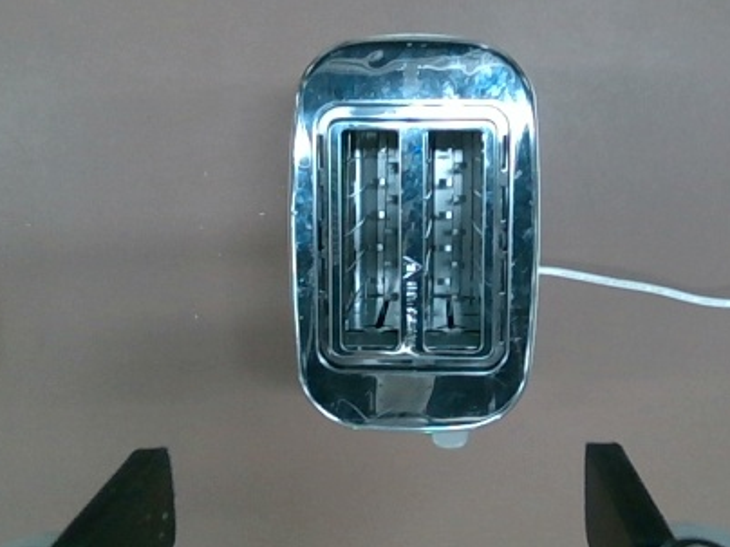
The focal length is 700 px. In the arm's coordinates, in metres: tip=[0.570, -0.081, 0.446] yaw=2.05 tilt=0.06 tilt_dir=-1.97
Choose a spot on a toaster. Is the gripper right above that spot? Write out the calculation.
Toaster: pixel (412, 228)
Where the gripper would land: (421, 268)
Offset right in the image ≈ -0.005 m
Offset up in the image ≈ 0.026 m
Image right, in the arm's axes = (cos(yaw), sin(yaw)) = (cos(2.05), sin(2.05)) = (-0.461, 0.887)
Image up, in the arm's axes = (-sin(yaw), cos(yaw)) = (-0.887, -0.461)
Move = offset right · image right + offset up · image up = -0.005 · (-0.461, 0.887) + 0.026 · (-0.887, -0.461) = (-0.021, -0.016) m
Target = tip + move = (0.570, -0.081) + (-0.021, -0.016) = (0.549, -0.097) m
Distance to move = √((-0.021)² + (-0.016)²) = 0.026 m
Lined up (within 0.02 m)? 0.026 ≥ 0.02, so no
